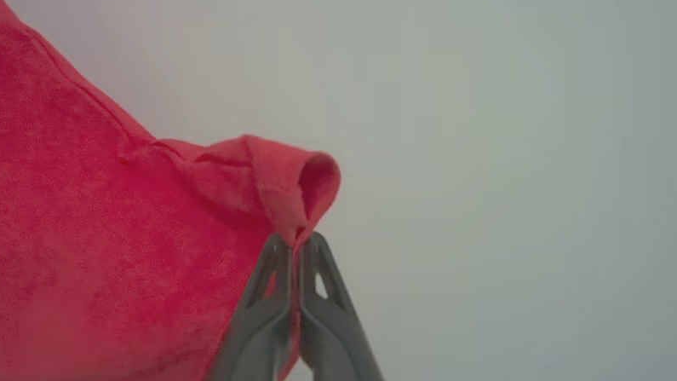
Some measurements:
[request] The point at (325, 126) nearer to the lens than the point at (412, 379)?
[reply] yes
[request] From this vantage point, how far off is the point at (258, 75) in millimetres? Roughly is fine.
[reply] 193
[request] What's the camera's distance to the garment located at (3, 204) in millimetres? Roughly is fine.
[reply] 172
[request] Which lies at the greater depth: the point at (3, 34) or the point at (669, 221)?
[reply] point at (669, 221)
